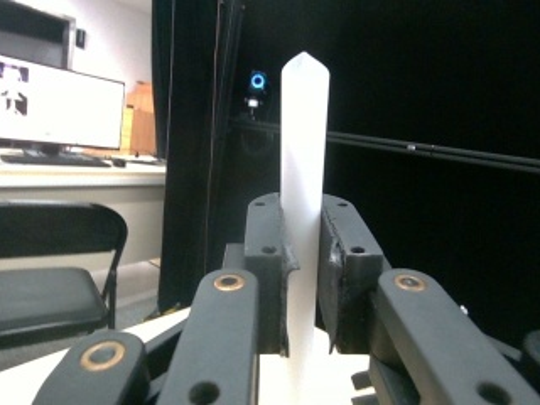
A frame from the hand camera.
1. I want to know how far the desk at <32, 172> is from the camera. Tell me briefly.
Its depth is about 1.43 m.
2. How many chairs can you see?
One chair.
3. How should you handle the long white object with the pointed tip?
Grip it gently but steadily, without bending it.
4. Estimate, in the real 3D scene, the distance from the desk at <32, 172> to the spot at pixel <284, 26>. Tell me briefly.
Approximately 1.22 m.
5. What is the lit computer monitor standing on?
The monitor is standing on a desk.
